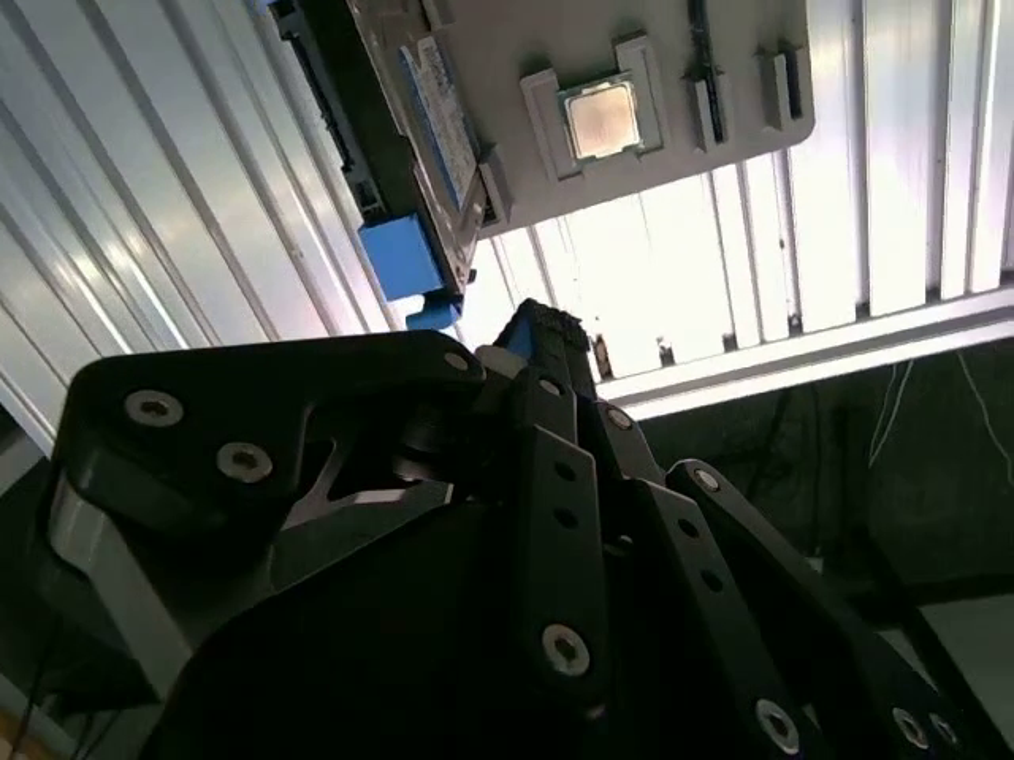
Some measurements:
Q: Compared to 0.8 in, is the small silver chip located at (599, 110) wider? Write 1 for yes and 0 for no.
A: 1
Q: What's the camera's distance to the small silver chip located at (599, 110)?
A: 30.7 cm.
